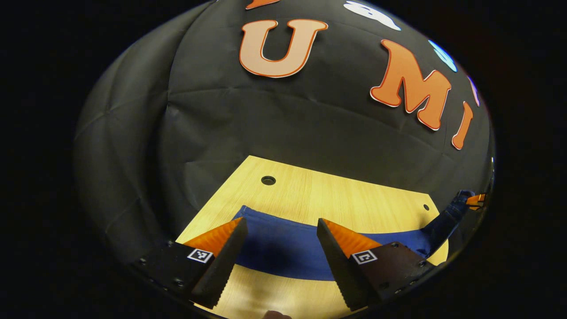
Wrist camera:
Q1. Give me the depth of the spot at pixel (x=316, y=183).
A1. The camera sees the spot at pixel (x=316, y=183) at a depth of 22.5 inches.

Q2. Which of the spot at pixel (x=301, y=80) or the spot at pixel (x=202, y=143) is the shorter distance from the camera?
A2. Checking the spot at pixel (x=301, y=80) against the spot at pixel (x=202, y=143), the one with less depth is the spot at pixel (x=301, y=80).

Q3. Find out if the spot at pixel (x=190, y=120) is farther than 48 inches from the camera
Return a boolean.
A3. false

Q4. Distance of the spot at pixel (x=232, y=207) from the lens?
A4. Relative to the camera, the spot at pixel (x=232, y=207) sits at a depth of 15.8 inches.

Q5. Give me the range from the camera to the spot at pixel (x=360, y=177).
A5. The spot at pixel (x=360, y=177) lies at roughly 23.4 inches from the camera.

